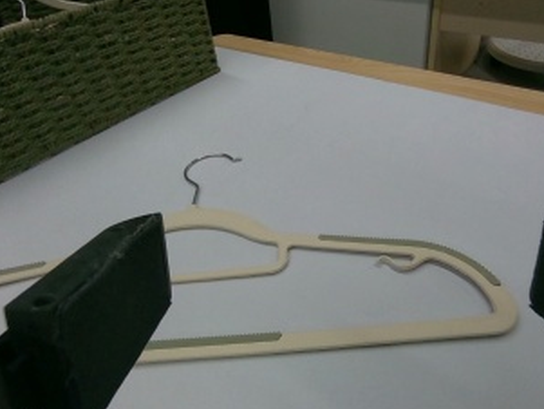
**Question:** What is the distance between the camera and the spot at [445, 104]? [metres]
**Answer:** About 0.395 m.

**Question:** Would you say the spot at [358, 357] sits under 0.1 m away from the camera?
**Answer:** No.

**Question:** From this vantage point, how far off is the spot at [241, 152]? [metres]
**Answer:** About 0.380 m.

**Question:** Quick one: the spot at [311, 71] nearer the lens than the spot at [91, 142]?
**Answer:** No.

